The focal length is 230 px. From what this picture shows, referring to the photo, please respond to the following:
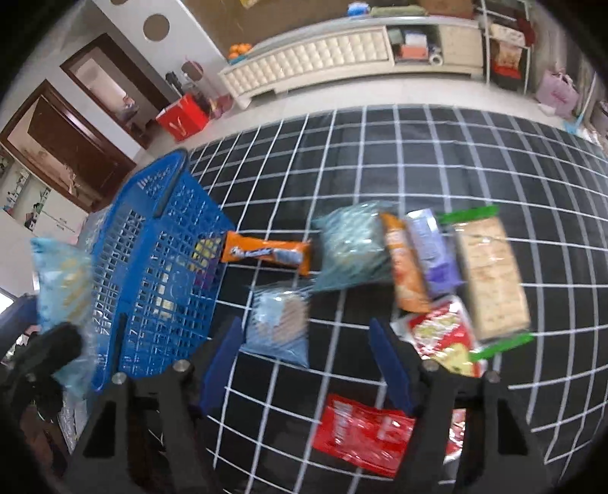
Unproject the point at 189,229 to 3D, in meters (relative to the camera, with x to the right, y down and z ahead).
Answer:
(-0.117, -0.029, 0.213)

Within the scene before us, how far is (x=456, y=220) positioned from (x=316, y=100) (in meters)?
1.33

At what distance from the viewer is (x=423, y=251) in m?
0.18

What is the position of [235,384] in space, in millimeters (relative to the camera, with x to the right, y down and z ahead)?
(-74, 133, 211)

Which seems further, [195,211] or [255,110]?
[255,110]

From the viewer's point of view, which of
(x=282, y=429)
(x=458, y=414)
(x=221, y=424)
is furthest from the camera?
(x=221, y=424)

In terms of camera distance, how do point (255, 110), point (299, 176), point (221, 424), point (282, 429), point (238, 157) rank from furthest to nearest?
point (255, 110), point (238, 157), point (299, 176), point (221, 424), point (282, 429)

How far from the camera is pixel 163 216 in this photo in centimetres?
17.2

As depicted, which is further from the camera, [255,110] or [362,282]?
[255,110]

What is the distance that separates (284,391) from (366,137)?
12.66 inches

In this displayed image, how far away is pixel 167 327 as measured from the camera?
186mm

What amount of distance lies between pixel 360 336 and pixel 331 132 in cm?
28.4

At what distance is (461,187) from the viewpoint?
20.4cm

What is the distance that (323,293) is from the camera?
0.22 m

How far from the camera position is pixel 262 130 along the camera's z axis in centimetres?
38.8

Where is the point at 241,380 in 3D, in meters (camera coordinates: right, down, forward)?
(-0.066, 0.126, 0.210)

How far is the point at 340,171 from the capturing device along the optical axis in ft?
0.89

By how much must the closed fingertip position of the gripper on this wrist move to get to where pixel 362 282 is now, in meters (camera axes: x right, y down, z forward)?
(0.047, -0.016, 0.061)

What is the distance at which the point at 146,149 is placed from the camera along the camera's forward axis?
7.748 ft

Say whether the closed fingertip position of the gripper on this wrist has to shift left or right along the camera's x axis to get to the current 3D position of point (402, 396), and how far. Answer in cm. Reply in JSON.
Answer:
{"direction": "right", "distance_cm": 3.3}

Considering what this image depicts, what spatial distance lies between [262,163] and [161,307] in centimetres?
25.8

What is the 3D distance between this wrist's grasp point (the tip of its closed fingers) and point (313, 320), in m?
0.09

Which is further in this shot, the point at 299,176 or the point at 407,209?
the point at 299,176

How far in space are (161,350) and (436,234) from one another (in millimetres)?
272

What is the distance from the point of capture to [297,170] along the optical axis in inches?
11.87

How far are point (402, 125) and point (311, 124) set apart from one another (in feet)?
0.48

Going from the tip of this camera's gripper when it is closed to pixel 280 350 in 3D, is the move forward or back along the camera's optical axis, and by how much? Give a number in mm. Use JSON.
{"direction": "forward", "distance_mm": 62}
